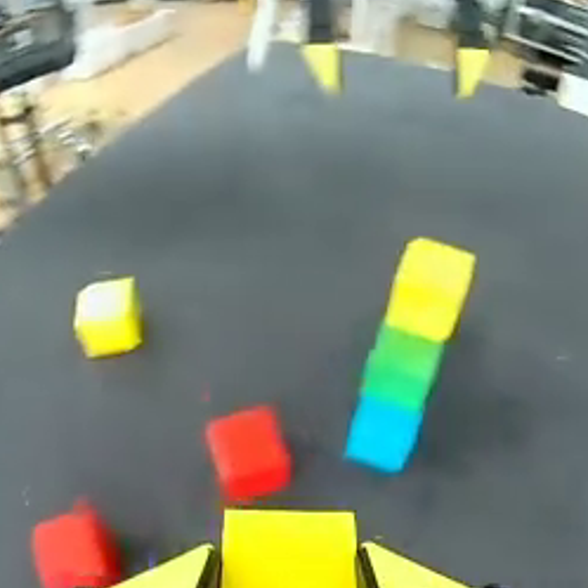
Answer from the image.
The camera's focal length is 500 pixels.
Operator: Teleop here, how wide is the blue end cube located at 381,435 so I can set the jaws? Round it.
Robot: About 0.03 m, judging by the image.
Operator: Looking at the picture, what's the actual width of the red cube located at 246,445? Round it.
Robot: Close to 0.03 m.
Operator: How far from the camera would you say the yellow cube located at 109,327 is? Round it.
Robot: About 0.28 m from the camera.
